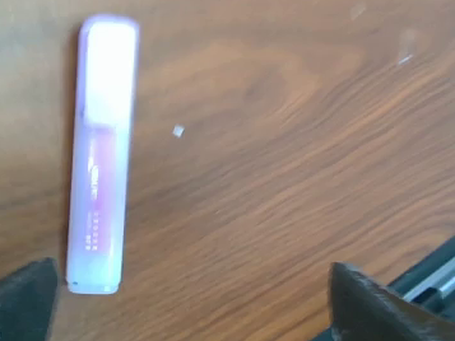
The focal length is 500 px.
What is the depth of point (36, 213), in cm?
21.2
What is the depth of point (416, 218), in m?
0.401
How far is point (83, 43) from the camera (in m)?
0.203
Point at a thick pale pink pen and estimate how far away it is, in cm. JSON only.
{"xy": [110, 37], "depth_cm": 20.6}
